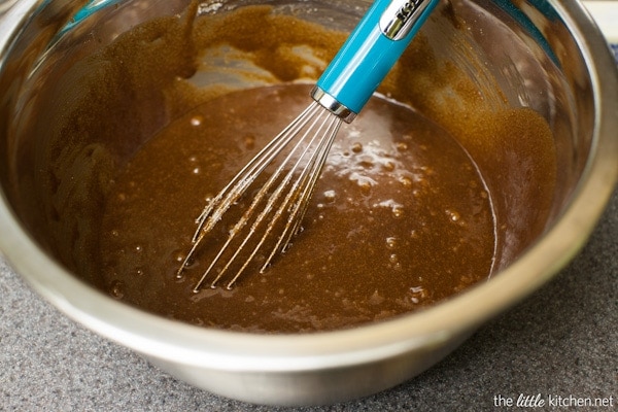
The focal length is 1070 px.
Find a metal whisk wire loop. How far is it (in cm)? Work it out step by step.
Pixel: (268, 197)
Endpoints: (196, 292), (330, 112)
Span in the image = √((330 - 196)² + (292 - 112)²) = 224 px
Actual span ≈ 10.6 cm
Distance from the camera = focal length × actual span / span in the image = 1070 × 10.6 / 224 = 50.6 cm
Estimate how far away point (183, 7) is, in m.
0.538
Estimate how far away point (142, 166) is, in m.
0.542
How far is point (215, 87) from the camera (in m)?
0.573
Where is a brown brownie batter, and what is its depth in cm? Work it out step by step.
Pixel: (345, 242)
Endpoints: (104, 220), (490, 217)
Span in the image = √((490 - 104)² + (220 - 217)²) = 386 px
Actual span ≈ 18.4 cm
Distance from the camera = focal length × actual span / span in the image = 1070 × 18.4 / 386 = 51.0 cm
